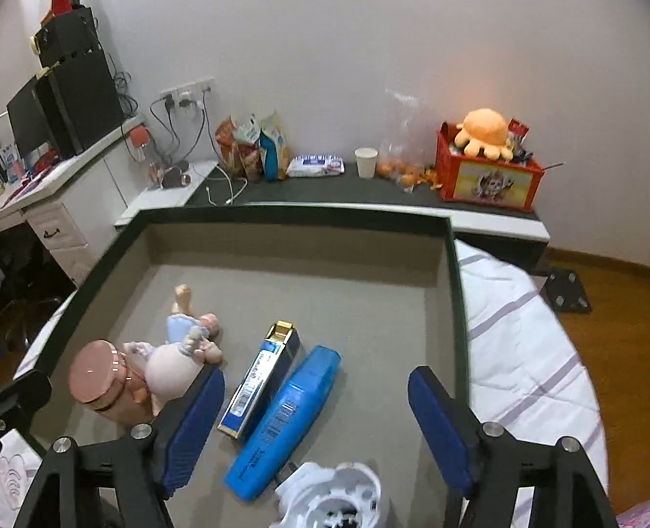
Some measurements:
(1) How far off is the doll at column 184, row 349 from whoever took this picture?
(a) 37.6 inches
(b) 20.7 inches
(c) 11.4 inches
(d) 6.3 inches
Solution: d
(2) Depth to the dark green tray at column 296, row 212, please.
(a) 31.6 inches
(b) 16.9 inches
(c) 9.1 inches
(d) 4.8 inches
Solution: c
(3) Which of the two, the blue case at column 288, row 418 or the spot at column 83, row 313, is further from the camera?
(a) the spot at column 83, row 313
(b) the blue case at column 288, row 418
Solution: a
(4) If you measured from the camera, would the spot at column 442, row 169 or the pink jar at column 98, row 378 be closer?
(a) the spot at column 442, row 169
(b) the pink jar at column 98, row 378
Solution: b
